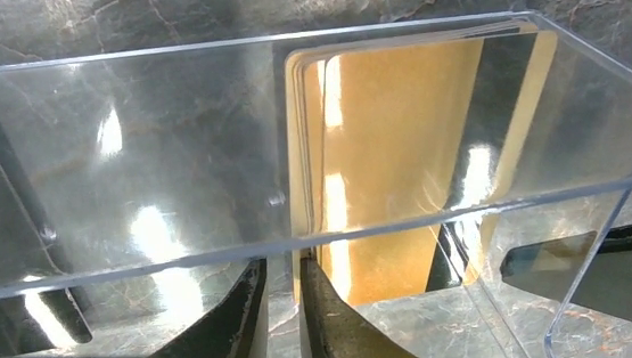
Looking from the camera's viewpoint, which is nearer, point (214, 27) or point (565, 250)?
point (214, 27)

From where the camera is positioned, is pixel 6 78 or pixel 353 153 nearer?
pixel 6 78

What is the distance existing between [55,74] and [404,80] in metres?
0.078

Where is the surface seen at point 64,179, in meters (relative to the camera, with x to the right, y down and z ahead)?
(-0.062, 0.000, 0.118)

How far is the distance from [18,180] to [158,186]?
33 millimetres

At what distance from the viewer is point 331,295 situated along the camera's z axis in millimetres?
112

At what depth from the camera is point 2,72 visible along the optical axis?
0.329ft

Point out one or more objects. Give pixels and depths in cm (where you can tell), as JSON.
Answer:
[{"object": "gold card", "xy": [391, 162]}, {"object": "sleeve", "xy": [141, 162], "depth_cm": 12.0}]

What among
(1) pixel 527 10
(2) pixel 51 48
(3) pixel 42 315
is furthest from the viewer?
(3) pixel 42 315

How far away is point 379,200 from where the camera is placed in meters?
0.131

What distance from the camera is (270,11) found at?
4.20 inches

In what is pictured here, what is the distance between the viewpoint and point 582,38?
0.417ft

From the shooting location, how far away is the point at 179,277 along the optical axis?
0.150 metres

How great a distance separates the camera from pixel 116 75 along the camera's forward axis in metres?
0.106

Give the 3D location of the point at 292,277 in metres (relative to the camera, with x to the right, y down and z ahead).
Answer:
(-0.008, 0.033, 0.162)

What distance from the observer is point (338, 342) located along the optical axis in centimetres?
8.4

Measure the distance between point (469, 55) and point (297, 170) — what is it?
0.050 meters

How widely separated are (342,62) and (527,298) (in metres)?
0.142
